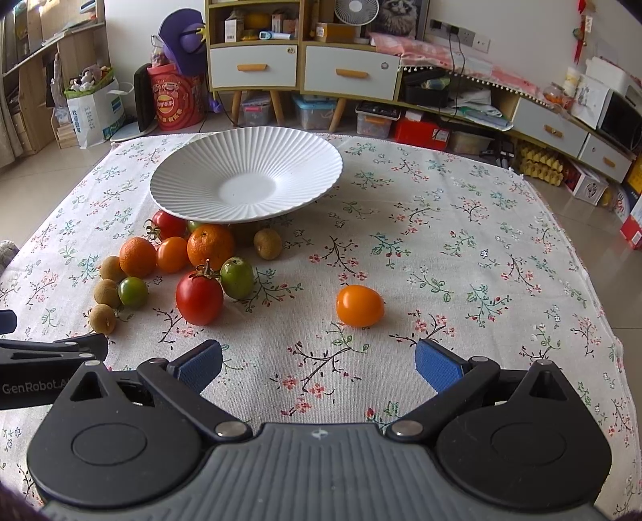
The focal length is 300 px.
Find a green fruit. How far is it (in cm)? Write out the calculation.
Position in the image: (237, 273)
Edges: (236, 256), (236, 299)
Apparent size = 299 - 256 = 43 px
True size ≈ 3.3 cm
Depth = focal length · true size / apparent size = 300 · 3.3 / 43 = 23.0 cm
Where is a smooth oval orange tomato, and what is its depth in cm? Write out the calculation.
Position in the image: (360, 304)
Edges: (336, 306), (384, 306)
Apparent size = 384 - 336 = 48 px
True size ≈ 3.6 cm
Depth = focal length · true size / apparent size = 300 · 3.6 / 48 = 22.5 cm
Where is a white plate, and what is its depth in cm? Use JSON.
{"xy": [248, 174], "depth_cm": 34.1}
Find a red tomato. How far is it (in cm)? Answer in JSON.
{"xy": [199, 293], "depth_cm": 20.1}
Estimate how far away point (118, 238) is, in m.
0.276
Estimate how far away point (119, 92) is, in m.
1.031
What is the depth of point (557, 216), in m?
0.971
